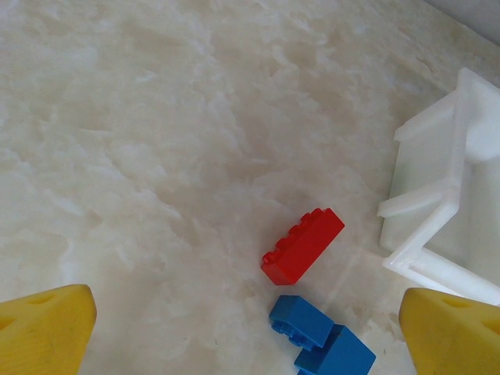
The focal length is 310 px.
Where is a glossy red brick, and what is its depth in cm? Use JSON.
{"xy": [303, 246], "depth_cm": 21.9}
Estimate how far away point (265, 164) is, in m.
0.266
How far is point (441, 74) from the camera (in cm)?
38.2
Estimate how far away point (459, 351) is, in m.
0.070
